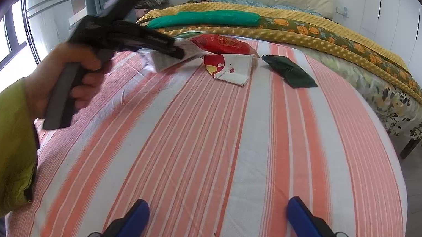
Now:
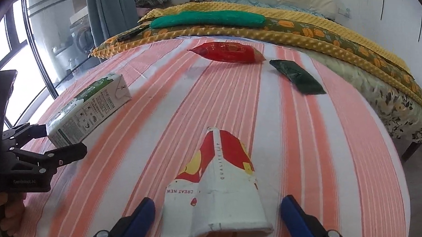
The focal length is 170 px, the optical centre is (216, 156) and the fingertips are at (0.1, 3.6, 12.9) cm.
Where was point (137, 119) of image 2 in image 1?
[132, 113]
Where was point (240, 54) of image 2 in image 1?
[236, 49]
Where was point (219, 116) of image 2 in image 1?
[210, 108]
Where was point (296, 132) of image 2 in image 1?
[286, 122]
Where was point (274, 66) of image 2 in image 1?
[266, 61]
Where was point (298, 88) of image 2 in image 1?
[290, 82]
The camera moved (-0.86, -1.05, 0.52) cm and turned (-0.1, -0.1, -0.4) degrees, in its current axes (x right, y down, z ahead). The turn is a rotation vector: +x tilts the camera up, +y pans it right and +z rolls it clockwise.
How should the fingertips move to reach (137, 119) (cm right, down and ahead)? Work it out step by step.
Match in image 1: (132, 113)
Lens distortion: too large to triangulate
Depth ≈ 17.4 cm
Right of the camera ≈ -9.0 cm
Down from the camera ≈ -4.2 cm
From the fingertips = (right, down, depth) − fingertips = (-9.0, -4.2, 17.4) − (0.1, 3.6, 12.9) = (-9.1, -7.8, 4.5) cm
Between the fingers? no
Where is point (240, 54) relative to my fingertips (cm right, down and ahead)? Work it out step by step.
Match in image 1: (236, 49)
Lens distortion: too large to triangulate
Depth ≈ 22.7 cm
Right of the camera ≈ 3.8 cm
Down from the camera ≈ -15.8 cm
From the fingertips = (right, down, depth) − fingertips = (3.8, -15.8, 22.7) − (0.1, 3.6, 12.9) = (3.7, -19.4, 9.8) cm
Between the fingers? no
